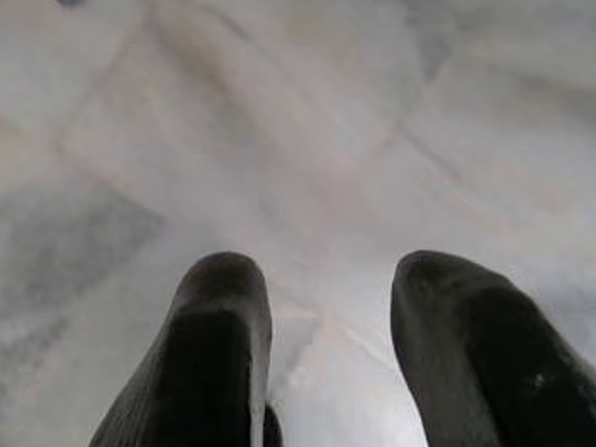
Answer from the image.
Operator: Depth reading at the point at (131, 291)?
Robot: 64.5 cm
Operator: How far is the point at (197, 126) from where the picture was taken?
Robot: 68.1 cm
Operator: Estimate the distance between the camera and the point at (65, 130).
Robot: 67.8 cm
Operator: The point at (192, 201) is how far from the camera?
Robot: 66.6 cm
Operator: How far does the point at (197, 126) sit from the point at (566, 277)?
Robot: 38.2 cm
